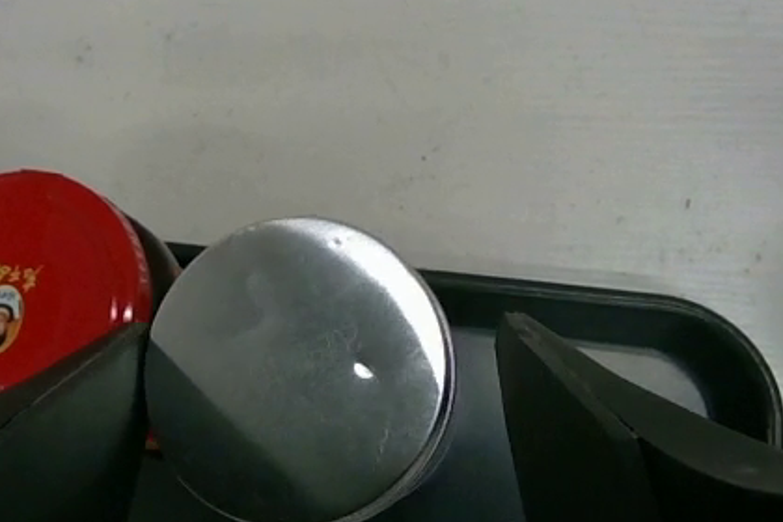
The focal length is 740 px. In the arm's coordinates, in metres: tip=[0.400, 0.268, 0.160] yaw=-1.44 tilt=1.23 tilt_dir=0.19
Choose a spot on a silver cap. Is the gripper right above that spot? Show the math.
Silver cap: at (299, 362)
Going straight down, the gripper lands at: (325, 334)
Error right in the picture: about -0.002 m
Error up in the picture: about -0.009 m
Picture right, in the arm's axes = (cos(yaw), sin(yaw)) = (cos(-1.44), sin(-1.44)) = (0.130, -0.991)
Picture up, in the arm's axes = (-sin(yaw), cos(yaw)) = (0.991, 0.130)
Move = error right * picture right + error up * picture up = -0.002 * (0.130, -0.991) + (-0.009) * (0.991, 0.130) = (-0.009, 0.001) m
Goal = tip + move = (0.400, 0.268) + (-0.009, 0.001) = (0.391, 0.269) m
Length of the move = sqrt((-0.009)^2 + 0.001^2) = 0.009 m
Lined up (within 0.02 m)? 0.009 < 0.02, so yes
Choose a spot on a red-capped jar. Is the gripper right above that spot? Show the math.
Red-capped jar: at (25, 265)
Going straight down, the gripper lands at: (325, 334)
Error right in the picture: about -0.069 m
Error up in the picture: about 0.018 m
Picture right, in the arm's axes = (cos(yaw), sin(yaw)) = (cos(-1.44), sin(-1.44)) = (0.130, -0.991)
Picture up, in the arm's axes = (-sin(yaw), cos(yaw)) = (0.991, 0.130)
Move = error right * picture right + error up * picture up = -0.069 * (0.130, -0.991) + 0.018 * (0.991, 0.130) = (0.009, 0.071) m
Goal = tip + move = (0.400, 0.268) + (0.009, 0.071) = (0.409, 0.339) m
Length of the move = sqrt(0.009^2 + 0.071^2) = 0.072 m
Lined up (within 0.02 m)? 0.072 >= 0.02, so no
